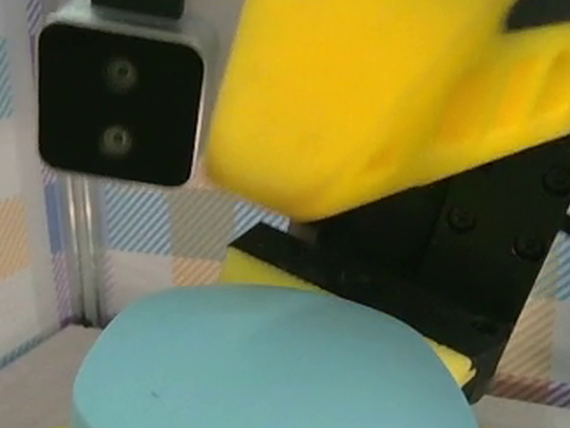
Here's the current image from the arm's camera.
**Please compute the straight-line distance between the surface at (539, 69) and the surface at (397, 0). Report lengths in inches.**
1.0 inches

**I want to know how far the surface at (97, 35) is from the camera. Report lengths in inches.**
6.4 inches

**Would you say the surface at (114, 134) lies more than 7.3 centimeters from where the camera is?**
yes

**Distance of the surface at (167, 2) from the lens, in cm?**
16.5 centimeters

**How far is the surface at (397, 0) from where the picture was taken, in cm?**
7.8 centimeters

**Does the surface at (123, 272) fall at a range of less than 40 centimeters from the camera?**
no

